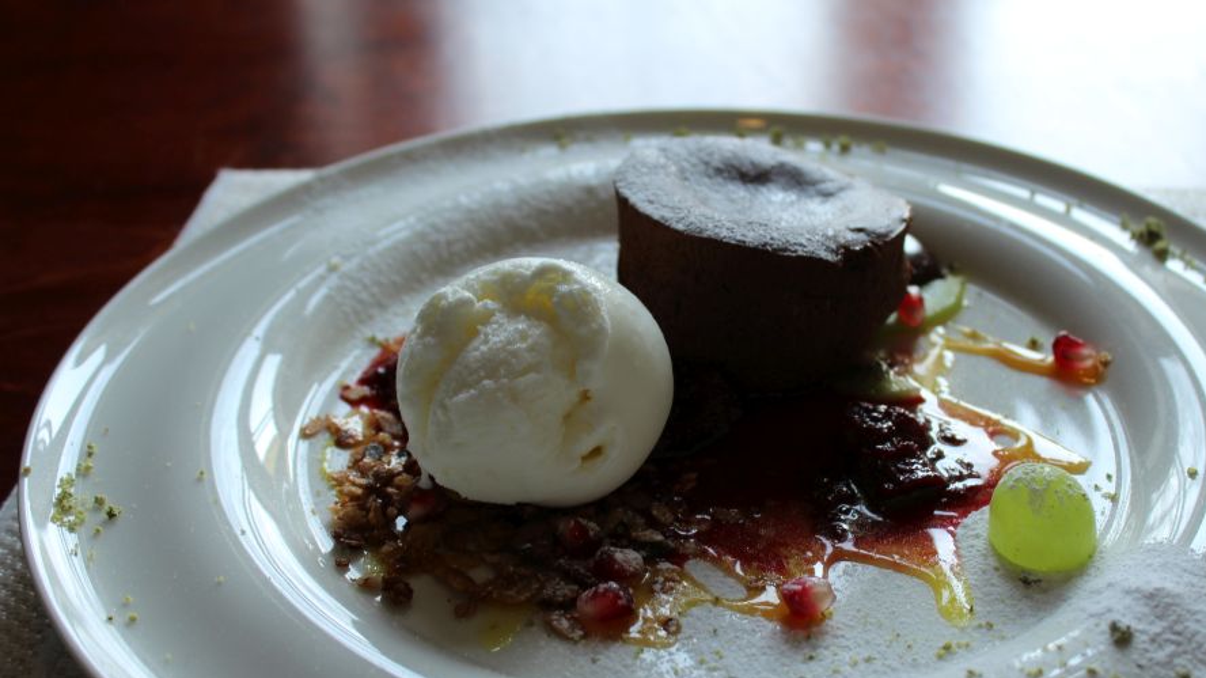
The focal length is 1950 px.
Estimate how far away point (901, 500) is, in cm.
41.8
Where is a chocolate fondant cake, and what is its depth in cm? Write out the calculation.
Location: (758, 257)
Edge pixels: (617, 190), (891, 310)
Size in the image = √((891 - 617)² + (310 - 190)²) = 299 px
Real size ≈ 7.0 cm
Depth = focal length × real size / size in the image = 1950 × 7.0 / 299 = 45.7 cm
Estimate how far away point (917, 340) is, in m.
0.476
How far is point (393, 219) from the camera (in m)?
0.495
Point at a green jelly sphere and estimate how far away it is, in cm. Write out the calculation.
Location: (1042, 521)
Edge pixels: (1005, 473), (1080, 567)
Size in the image = √((1080 - 1005)² + (567 - 473)²) = 120 px
Real size ≈ 2.4 cm
Depth = focal length × real size / size in the image = 1950 × 2.4 / 120 = 39.0 cm
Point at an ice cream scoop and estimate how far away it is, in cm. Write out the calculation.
Location: (533, 382)
Edge pixels: (397, 387), (670, 377)
Size in the image = √((670 - 397)² + (387 - 377)²) = 273 px
Real size ≈ 5.7 cm
Depth = focal length × real size / size in the image = 1950 × 5.7 / 273 = 40.7 cm
